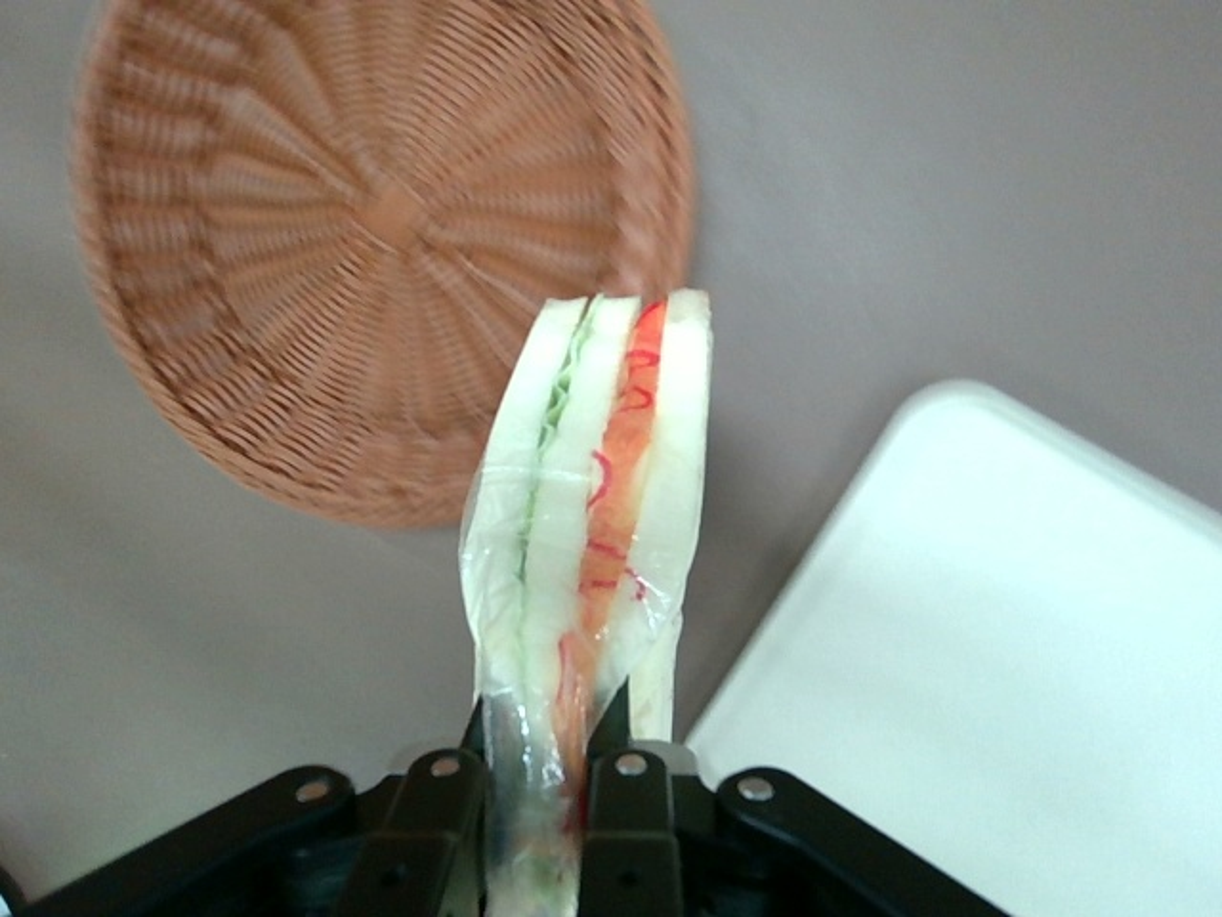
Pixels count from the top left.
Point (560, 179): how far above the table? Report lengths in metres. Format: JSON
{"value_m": 0.015}
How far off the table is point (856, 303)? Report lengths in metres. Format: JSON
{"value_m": 0.000}
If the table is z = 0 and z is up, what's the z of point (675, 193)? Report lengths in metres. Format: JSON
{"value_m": 0.058}
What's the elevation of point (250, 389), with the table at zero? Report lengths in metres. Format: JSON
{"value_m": 0.025}
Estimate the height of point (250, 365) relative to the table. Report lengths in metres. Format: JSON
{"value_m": 0.017}
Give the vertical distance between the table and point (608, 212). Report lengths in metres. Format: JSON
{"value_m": 0.019}
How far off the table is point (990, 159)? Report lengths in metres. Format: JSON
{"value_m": 0.000}
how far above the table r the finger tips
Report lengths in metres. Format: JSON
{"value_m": 0.230}
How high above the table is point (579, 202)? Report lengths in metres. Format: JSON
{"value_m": 0.016}
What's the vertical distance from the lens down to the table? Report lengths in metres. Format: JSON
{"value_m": 0.378}
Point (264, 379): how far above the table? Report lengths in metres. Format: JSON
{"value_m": 0.016}
